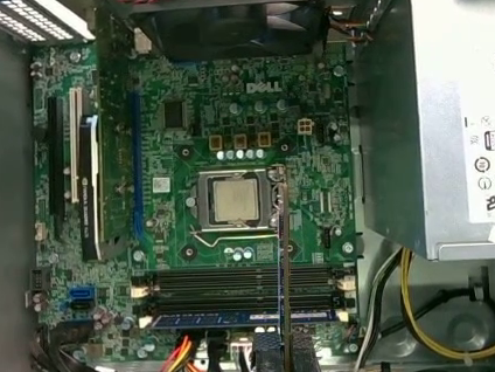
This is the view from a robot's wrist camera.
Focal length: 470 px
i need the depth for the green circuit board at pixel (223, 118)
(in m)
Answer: 0.350 meters.
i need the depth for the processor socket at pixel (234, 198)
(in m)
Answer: 0.343 meters.
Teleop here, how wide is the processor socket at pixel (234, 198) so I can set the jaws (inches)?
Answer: 2.2 inches.
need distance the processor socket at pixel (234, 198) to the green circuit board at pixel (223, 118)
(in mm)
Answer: 60 millimeters.
